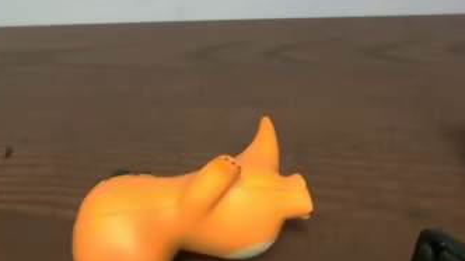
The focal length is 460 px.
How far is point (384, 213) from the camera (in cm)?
31.5
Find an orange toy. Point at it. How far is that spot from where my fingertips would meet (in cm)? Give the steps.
Where the fingertips would meet: at (184, 253), depth: about 9.5 cm
Orange toy: at (214, 211), depth: about 25.1 cm
Forward = object depth - fingertip depth = 25.1 - 9.5 = 15.6 cm
Right of the fingertips: about 1.5 cm
Down from the fingertips: about 3.2 cm
Total distance = sqrt(forward^2 + right^2 + down^2) = sqrt(15.6^2 + 1.5^2 + 3.2^2) = 16.0 cm
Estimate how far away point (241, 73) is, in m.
0.491
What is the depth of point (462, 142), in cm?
37.4
